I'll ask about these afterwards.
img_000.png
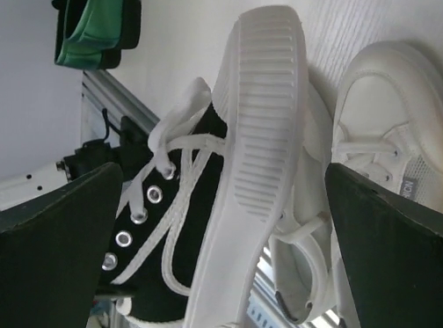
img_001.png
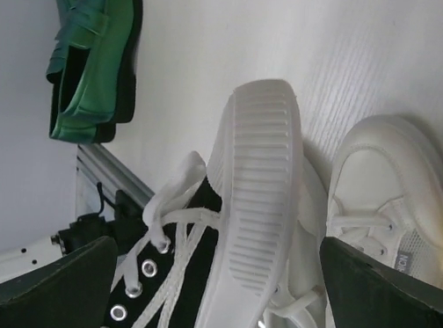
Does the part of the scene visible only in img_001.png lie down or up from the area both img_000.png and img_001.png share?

up

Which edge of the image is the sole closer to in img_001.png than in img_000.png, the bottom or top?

bottom

